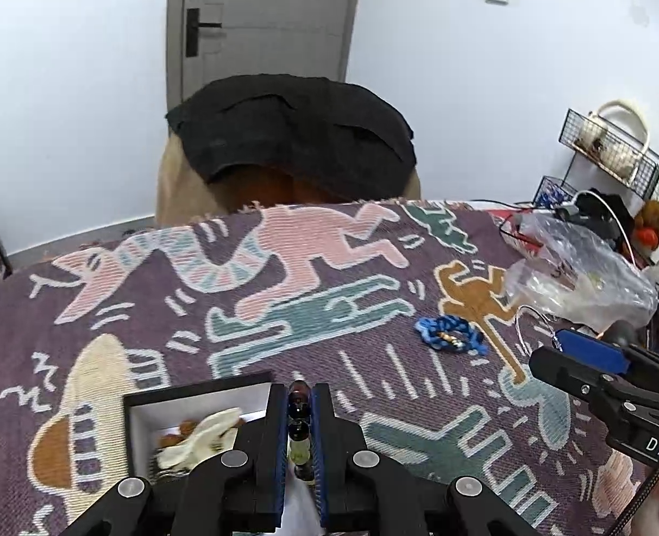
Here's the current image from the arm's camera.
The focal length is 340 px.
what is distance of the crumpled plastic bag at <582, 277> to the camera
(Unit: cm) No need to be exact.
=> 35 centimetres
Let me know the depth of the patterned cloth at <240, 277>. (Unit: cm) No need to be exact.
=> 36 centimetres
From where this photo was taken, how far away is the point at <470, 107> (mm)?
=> 997 millimetres
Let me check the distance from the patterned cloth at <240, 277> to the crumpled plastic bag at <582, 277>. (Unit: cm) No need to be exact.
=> 44 centimetres
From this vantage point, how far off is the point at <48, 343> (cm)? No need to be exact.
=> 24 centimetres
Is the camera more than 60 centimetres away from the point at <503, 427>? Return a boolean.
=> False
